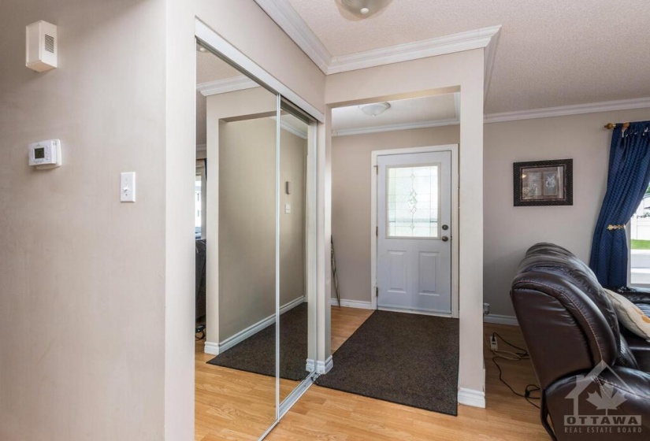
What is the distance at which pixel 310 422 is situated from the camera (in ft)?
6.57

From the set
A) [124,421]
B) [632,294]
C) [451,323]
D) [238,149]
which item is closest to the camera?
[124,421]

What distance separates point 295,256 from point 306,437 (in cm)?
112

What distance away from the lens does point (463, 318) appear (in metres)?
2.21

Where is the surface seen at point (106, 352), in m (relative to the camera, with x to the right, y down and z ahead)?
(-0.88, 0.53, 1.32)

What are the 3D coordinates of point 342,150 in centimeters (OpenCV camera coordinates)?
(24, -98, 455)

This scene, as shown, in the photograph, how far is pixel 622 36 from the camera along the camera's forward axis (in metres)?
2.21

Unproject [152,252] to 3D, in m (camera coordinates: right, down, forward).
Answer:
(-0.64, 0.12, 1.22)

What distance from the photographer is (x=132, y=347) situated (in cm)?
126

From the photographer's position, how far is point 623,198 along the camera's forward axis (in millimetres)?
3301

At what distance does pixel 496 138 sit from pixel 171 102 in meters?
3.71

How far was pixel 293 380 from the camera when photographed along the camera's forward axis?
91.7 inches

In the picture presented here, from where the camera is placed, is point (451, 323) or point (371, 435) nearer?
point (371, 435)

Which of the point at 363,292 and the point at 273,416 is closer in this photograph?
the point at 273,416

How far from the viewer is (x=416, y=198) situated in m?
4.21

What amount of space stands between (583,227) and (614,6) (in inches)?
92.4

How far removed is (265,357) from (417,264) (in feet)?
8.92

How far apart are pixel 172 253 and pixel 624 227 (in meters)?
4.18

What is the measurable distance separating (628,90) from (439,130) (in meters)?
1.75

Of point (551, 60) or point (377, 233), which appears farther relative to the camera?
point (377, 233)

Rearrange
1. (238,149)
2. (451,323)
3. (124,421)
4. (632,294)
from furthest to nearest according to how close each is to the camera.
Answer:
(451,323), (632,294), (238,149), (124,421)

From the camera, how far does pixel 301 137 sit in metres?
2.42

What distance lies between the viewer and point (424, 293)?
4176 mm
